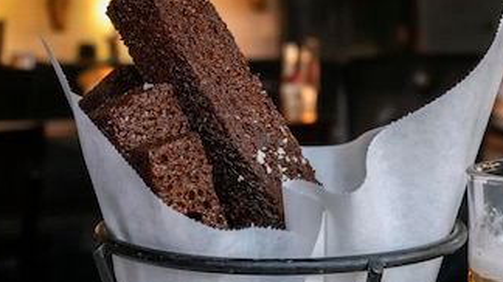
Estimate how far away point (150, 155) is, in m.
0.527
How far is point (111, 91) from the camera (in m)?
0.593
